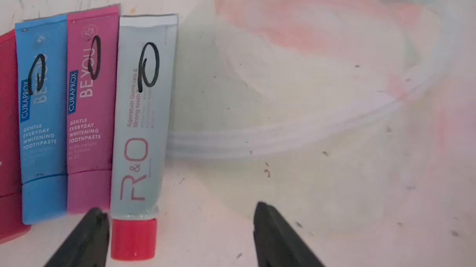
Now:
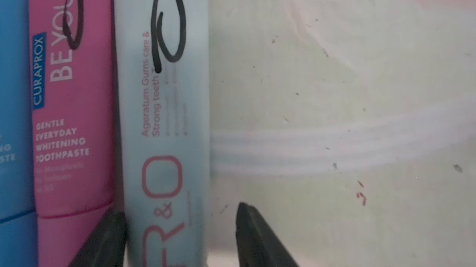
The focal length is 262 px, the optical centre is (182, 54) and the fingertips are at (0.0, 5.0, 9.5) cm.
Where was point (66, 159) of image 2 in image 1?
[87, 140]
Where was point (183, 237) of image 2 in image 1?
[145, 182]
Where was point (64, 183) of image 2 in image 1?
[85, 153]
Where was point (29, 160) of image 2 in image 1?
[65, 143]
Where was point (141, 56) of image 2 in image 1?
[131, 82]
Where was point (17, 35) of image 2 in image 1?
[60, 71]
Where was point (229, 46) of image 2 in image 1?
[187, 80]
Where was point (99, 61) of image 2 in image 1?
[107, 85]
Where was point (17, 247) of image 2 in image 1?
[56, 192]
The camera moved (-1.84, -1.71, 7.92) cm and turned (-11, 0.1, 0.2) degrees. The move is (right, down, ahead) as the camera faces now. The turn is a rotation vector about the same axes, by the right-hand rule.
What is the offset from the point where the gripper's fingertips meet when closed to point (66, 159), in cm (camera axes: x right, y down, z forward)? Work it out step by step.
In image 1: (87, 140)
Lens distortion: small
Without the rotation = (87, 140) rotated by (11, -0.1, -0.2) degrees = (91, 87)
Shift in y = 87 - 159 = -72 px
Pixels from centre = 87 - 54 = 33 px
Depth = (focal length × move down - pixels from centre × move ahead) / shift = (262 × (-1.71) - 33 × 7.92) / (-72) = (-448.02 - 261.36) / (-72) = -709.38 / (-72) = 9.9 cm
Right of the camera ≈ -4.4 cm
Down from the camera ≈ 3.7 cm
From the fingertips = (right, down, depth) - fingertips = (-4.4, 3.7, 9.9) - (0.0, 5.0, 9.5) = (-4.4, -1.3, 0.4) cm
Would the fingertips close on that exact spot? maybe
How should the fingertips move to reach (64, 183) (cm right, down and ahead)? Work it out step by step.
In image 1: (85, 153)
Lens distortion: small
Without the rotation = (85, 153) rotated by (11, -0.1, -0.2) degrees = (90, 99)
Shift in y = 99 - 183 = -84 px
Pixels from centre = 99 - 54 = 45 px
Depth = (focal length × move down - pixels from centre × move ahead) / shift = (262 × (-1.71) - 45 × 7.92) / (-84) = (-448.02 - 356.4) / (-84) = -804.42 / (-84) = 9.6 cm
Right of the camera ≈ -4.3 cm
Down from the camera ≈ 4.4 cm
From the fingertips = (right, down, depth) - fingertips = (-4.3, 4.4, 9.6) - (0.0, 5.0, 9.5) = (-4.3, -0.6, 0.1) cm
Would the fingertips close on that exact spot? maybe
